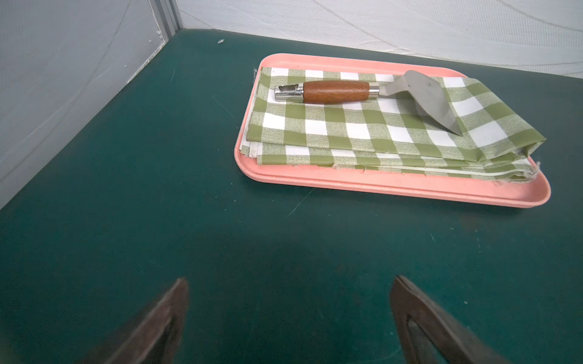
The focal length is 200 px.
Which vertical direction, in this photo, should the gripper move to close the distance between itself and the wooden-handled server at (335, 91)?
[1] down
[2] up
[2] up
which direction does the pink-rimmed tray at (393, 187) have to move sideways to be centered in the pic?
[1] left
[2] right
[1] left
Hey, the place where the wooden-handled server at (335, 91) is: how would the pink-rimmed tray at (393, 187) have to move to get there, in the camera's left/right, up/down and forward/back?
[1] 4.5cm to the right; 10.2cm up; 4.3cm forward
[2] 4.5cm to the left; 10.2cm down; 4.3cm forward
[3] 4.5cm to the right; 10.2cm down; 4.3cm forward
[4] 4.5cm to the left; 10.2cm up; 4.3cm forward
[4] 4.5cm to the left; 10.2cm up; 4.3cm forward
